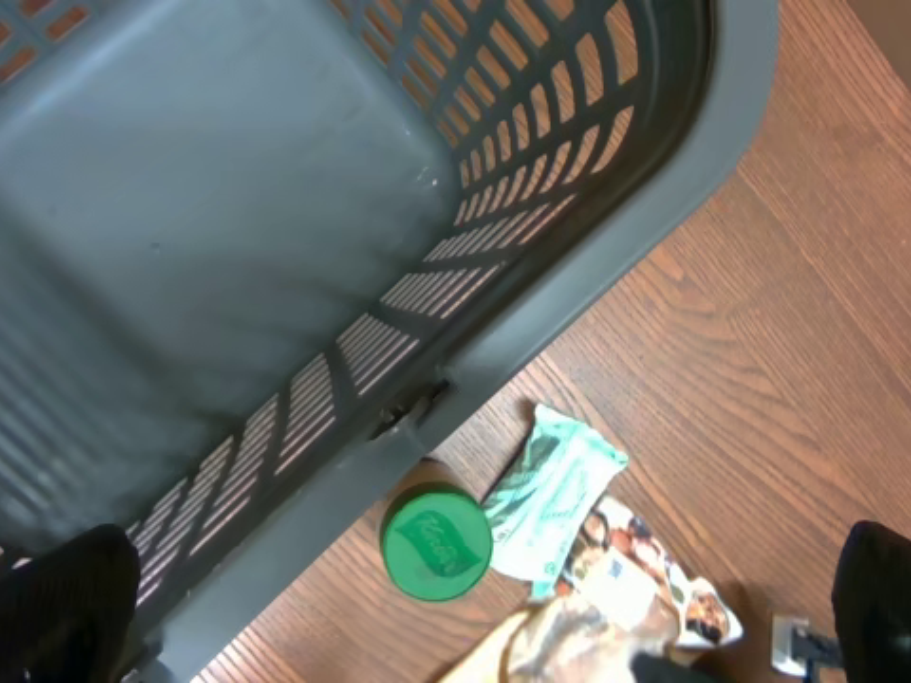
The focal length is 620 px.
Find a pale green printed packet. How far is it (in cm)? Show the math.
Position in the image: (549, 490)
Endpoints: (506, 573), (587, 425)
Span in pixels = √((587 - 506)² + (573 - 425)²) = 169 px
True span ≈ 12.0 cm
Depth = focal length · true span / span in pixels = 620 · 12.0 / 169 = 44.0 cm
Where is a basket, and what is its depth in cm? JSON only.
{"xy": [245, 219], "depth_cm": 40.8}
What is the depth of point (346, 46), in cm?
40.9
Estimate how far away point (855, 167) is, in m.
0.500
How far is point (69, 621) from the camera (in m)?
0.071
